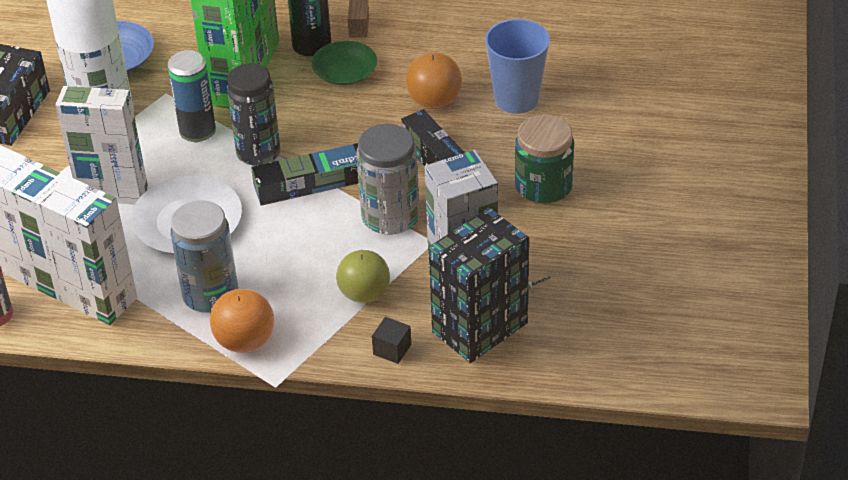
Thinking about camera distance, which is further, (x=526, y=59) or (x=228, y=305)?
(x=526, y=59)

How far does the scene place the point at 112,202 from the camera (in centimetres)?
221.4

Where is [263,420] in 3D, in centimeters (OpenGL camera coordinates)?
(-29.4, -33.0, -326.5)

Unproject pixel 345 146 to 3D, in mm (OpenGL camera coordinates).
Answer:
(-110, 130, -2489)

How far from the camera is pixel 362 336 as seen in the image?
2.290m

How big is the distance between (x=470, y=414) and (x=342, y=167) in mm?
926

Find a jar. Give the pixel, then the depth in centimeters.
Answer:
[388,179], 233.5 centimeters

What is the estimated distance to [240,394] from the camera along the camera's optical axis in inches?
130.32

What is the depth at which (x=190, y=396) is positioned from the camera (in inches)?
130.33

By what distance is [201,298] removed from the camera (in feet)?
7.544

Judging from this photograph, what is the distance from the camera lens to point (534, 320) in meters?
2.301

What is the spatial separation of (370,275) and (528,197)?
0.932ft

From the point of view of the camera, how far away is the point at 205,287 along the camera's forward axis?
228.4 cm

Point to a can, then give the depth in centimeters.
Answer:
(192, 96), 249.0 centimeters

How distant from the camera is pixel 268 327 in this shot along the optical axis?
2.244 meters

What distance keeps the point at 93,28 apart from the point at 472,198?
2.006 ft

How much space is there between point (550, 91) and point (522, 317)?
465 mm

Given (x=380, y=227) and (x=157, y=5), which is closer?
(x=380, y=227)

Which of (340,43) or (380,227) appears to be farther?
(340,43)
